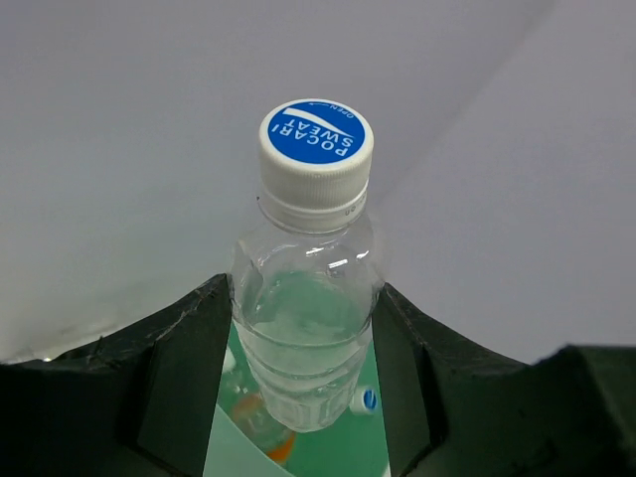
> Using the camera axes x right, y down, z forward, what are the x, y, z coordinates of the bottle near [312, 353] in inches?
[-0.1, 1.6, 5.6]
